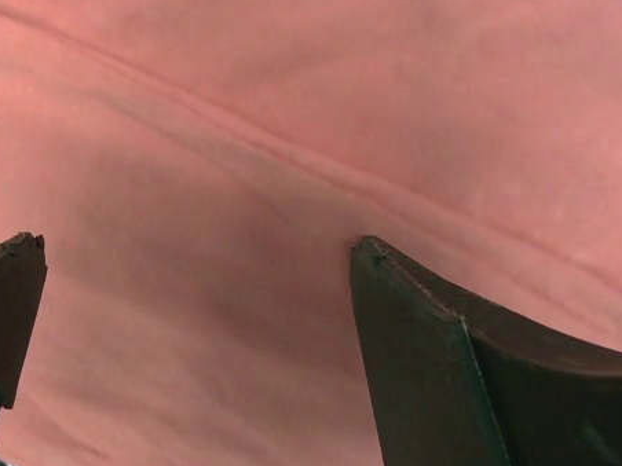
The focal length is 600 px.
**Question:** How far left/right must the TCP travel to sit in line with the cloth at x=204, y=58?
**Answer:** Something like 0.003 meters right.

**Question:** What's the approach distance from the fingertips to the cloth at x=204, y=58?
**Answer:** Approx. 0.040 meters.

